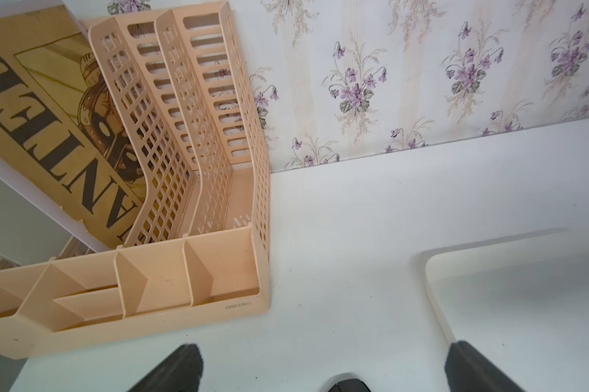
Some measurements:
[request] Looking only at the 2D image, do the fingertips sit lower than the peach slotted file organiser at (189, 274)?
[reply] Yes.
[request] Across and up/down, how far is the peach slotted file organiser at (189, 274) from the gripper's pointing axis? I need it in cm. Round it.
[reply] You'd move 16 cm left and 12 cm down.
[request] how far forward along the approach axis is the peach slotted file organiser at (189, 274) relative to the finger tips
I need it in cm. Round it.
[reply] 18 cm in the pointing direction.
